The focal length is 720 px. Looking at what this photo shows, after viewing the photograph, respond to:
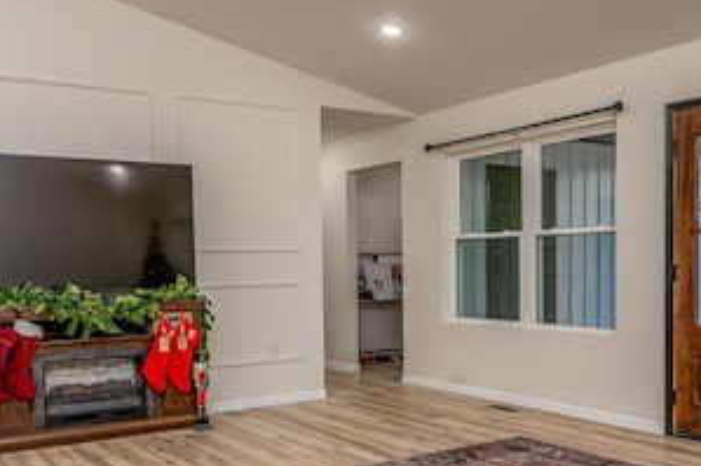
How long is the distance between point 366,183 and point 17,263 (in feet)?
17.0

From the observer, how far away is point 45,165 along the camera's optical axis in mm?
4589

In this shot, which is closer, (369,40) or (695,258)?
(695,258)

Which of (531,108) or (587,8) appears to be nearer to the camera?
(587,8)

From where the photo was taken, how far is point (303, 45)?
5.48 meters

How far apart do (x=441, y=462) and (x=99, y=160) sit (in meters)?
2.97

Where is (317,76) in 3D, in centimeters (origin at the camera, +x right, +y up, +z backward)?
(-28, 128, -602)

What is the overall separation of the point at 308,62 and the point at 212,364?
249 cm

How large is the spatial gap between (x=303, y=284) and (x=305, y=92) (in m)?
1.59

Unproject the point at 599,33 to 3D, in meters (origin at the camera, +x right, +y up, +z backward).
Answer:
(1.53, 1.22, -4.59)

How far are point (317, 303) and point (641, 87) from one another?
295 centimetres

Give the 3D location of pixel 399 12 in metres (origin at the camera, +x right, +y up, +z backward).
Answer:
(0.31, 1.41, -4.78)

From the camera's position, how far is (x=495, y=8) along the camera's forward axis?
4.51 m

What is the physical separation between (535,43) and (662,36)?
2.50 feet

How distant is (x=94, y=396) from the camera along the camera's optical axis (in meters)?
4.71

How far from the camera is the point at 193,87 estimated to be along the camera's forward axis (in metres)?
5.52

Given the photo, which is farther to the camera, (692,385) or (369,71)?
(369,71)

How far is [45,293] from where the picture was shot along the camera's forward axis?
4430 millimetres

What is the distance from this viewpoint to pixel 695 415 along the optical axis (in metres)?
4.38

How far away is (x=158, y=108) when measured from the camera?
5.37 m

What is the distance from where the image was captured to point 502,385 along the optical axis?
5.70 meters
